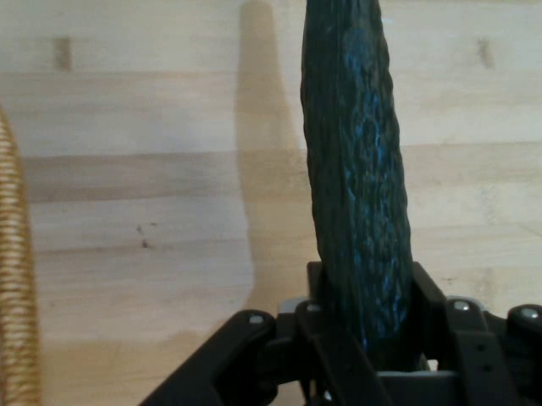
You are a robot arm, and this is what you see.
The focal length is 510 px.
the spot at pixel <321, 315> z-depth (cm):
13.2
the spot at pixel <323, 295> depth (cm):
15.1
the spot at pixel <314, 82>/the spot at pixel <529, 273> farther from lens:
spot at pixel <529, 273>
